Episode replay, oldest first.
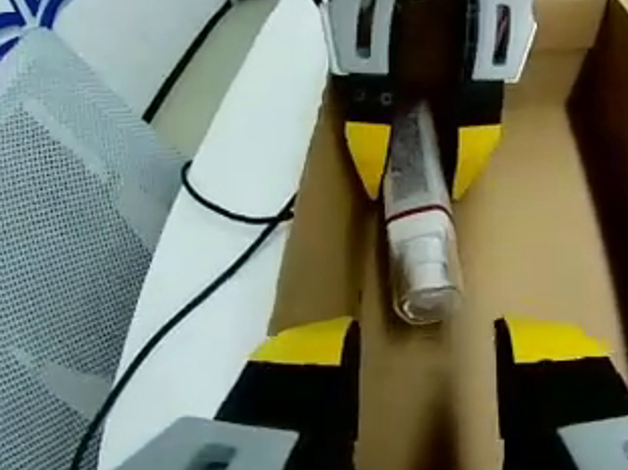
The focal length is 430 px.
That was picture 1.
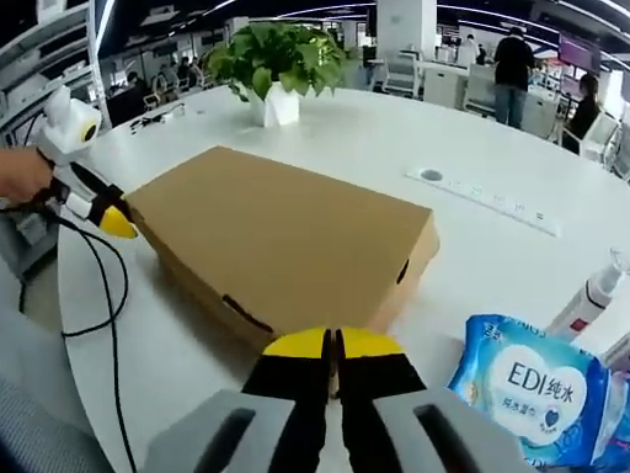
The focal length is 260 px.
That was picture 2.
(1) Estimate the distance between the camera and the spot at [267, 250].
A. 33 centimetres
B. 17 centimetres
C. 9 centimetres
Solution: B
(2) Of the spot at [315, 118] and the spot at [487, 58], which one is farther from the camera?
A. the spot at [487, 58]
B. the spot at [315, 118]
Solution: A
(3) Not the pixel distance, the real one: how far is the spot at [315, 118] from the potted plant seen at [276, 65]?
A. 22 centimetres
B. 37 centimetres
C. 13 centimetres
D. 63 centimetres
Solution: A
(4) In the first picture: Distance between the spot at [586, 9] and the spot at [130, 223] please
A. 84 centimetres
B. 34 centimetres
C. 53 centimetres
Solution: B
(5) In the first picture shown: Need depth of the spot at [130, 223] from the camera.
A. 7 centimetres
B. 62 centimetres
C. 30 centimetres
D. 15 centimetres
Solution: C
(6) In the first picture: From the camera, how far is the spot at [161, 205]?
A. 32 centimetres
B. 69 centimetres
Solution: A
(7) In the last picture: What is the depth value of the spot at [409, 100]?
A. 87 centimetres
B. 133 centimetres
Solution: A
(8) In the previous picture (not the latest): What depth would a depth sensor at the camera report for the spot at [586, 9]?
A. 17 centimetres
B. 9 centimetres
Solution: A
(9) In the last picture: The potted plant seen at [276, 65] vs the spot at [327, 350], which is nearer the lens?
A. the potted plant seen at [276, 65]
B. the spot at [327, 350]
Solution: B
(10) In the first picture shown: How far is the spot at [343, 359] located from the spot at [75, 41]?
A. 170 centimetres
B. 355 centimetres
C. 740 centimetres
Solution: A
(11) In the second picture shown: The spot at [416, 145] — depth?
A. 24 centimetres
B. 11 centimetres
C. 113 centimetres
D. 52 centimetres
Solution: D
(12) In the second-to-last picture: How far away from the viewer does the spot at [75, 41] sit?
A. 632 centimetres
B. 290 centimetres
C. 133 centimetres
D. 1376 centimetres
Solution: C
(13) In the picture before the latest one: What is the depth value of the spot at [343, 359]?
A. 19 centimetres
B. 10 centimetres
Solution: B
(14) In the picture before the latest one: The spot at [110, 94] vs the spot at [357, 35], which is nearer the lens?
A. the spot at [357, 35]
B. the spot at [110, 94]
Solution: A
